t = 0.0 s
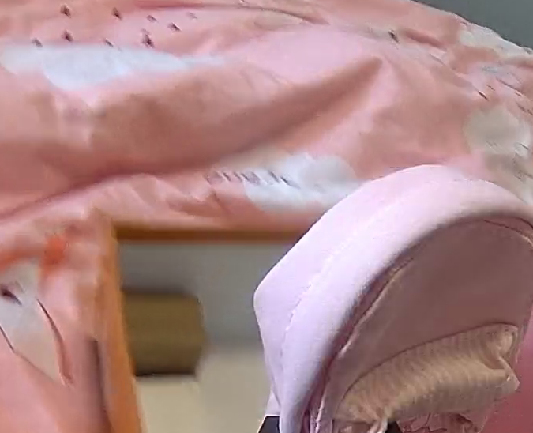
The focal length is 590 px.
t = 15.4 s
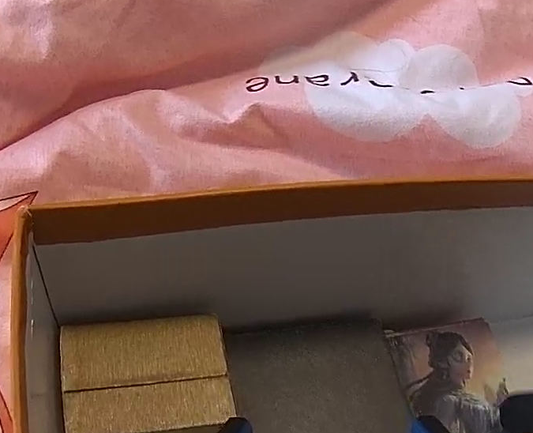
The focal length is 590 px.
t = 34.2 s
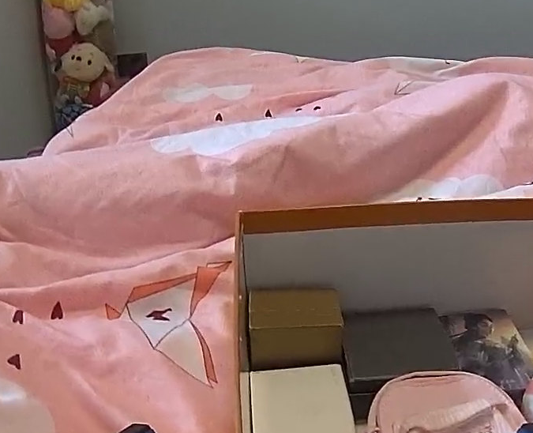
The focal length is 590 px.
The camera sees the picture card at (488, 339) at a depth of 38.1 centimetres.
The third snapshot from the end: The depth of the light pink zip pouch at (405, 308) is 10.8 centimetres.
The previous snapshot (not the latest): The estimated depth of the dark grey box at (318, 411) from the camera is 21.7 centimetres.
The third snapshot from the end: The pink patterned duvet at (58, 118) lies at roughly 45.7 centimetres from the camera.
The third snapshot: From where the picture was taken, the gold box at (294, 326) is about 35.7 centimetres away.
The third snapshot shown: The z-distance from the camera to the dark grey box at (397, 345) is 37.0 centimetres.
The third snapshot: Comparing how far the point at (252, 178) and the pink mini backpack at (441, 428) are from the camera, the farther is the point at (252, 178).
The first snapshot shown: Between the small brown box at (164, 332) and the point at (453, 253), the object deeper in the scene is the small brown box at (164, 332).
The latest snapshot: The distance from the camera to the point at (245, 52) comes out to 112.0 centimetres.
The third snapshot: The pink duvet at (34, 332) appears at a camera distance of 38.8 centimetres.
